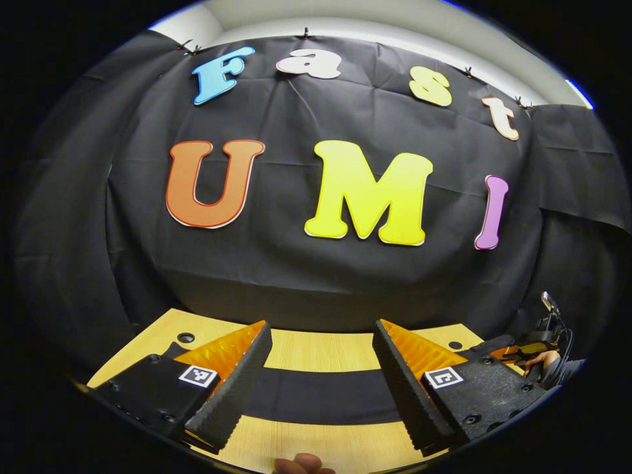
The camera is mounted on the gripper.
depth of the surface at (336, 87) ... 53.0 centimeters
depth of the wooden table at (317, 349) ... 52.5 centimeters
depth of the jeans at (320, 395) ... 32.9 centimeters
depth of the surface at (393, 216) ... 56.7 centimeters
